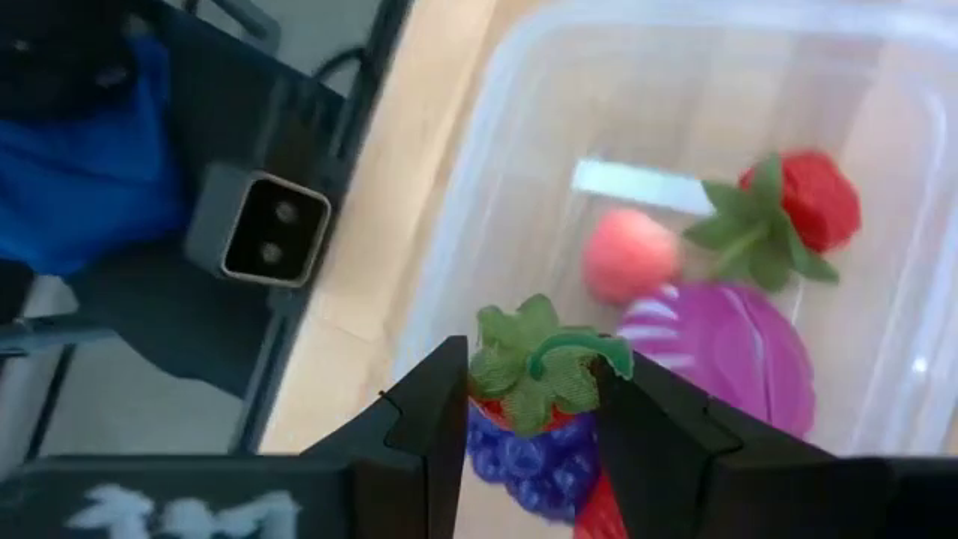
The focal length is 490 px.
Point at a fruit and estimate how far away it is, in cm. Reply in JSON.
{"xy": [630, 256], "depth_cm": 15.3}
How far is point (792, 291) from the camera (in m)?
0.150
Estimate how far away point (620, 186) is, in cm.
17.6
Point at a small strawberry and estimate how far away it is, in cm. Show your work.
Position in the image: (533, 388)
Edges: (481, 338), (597, 403)
Apparent span = sqrt((597 - 481)^2 + (403 - 338)^2) = 133 px
Actual span ≈ 2.7 cm
Distance from the camera = focal length * actual span / apparent span = 490 * 2.7 / 133 = 9.9 cm
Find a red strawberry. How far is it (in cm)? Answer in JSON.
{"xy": [819, 199], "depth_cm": 12.8}
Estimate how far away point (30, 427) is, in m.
1.651
